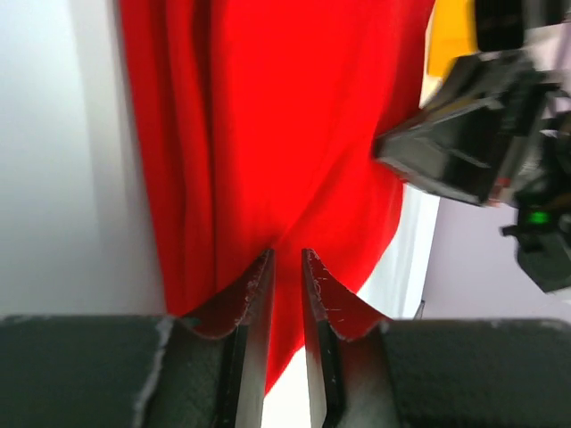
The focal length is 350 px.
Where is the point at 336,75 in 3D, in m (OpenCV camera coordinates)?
(0.023, -0.067, 0.164)

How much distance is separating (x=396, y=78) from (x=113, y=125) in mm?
189

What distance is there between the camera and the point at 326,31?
0.493 feet

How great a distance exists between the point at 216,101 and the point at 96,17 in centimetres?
3.7

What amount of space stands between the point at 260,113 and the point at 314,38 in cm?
4.6

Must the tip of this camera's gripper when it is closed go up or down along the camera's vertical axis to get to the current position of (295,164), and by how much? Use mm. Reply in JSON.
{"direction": "up", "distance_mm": 40}

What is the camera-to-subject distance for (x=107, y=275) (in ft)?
0.310

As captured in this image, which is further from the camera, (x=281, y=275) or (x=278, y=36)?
(x=281, y=275)

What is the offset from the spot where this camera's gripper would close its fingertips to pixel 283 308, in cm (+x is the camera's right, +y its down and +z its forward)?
(-0.1, 2.3, 0.6)

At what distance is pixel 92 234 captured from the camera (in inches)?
3.47

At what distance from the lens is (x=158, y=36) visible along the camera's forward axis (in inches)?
3.73

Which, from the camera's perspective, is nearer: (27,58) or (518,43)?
(27,58)

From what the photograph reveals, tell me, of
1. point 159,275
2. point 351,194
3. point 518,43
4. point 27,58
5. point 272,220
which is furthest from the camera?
point 518,43

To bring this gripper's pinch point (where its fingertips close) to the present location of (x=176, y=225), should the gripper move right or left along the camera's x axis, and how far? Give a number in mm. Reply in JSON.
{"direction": "left", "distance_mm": 34}

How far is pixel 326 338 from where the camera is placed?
6.8 centimetres

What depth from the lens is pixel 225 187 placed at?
117mm

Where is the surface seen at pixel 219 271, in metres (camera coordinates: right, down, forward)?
(-0.024, 0.019, 0.124)

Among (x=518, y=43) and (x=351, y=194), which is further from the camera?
(x=518, y=43)

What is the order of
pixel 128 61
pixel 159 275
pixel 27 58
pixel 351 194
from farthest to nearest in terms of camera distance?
pixel 351 194, pixel 159 275, pixel 128 61, pixel 27 58

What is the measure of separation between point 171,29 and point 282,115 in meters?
0.053

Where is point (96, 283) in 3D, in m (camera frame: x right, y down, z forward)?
(-0.051, 0.018, 0.092)

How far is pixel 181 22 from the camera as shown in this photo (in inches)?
3.73

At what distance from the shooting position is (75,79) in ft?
0.263

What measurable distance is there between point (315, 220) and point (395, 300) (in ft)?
1.356

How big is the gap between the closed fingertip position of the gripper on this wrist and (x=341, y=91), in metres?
0.087

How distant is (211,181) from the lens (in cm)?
11.7

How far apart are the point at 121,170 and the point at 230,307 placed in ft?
0.155
